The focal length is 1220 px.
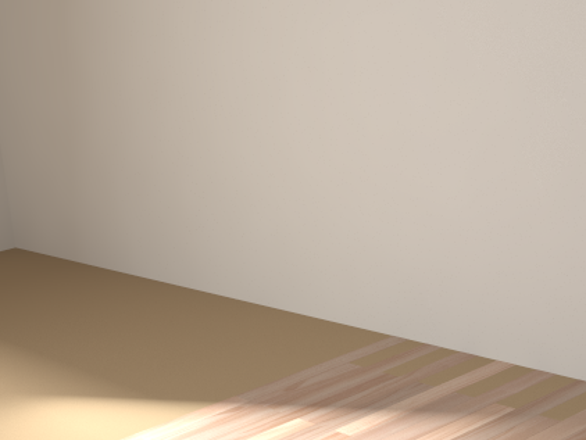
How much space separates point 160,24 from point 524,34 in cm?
210

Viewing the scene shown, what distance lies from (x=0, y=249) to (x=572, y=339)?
4.04 m

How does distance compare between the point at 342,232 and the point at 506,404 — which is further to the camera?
the point at 342,232

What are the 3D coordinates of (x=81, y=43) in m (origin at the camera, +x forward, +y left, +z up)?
(5.89, 1.02, 0.85)

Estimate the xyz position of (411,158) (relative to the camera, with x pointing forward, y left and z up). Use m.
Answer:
(4.17, -0.41, 0.21)

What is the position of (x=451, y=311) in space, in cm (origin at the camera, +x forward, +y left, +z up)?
(419, -54, -31)

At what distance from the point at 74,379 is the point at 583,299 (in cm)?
185

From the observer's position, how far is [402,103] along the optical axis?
415 centimetres

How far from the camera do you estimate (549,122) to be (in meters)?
3.64

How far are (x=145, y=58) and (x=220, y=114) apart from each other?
595 millimetres

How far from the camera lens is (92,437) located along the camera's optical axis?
12.7 ft

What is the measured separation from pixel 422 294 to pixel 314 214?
61 cm

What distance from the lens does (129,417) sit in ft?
13.2

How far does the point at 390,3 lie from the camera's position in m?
4.08

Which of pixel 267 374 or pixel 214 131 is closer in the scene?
pixel 267 374

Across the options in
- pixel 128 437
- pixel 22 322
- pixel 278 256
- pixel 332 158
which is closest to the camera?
pixel 128 437

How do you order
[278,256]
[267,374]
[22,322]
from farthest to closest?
[22,322]
[278,256]
[267,374]

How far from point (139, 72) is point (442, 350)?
207 centimetres

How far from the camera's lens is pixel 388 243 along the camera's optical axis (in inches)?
172

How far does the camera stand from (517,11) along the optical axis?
364cm

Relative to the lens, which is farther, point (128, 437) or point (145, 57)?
point (145, 57)

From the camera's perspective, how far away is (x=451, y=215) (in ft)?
13.4

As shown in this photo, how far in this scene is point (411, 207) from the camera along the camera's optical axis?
13.9ft
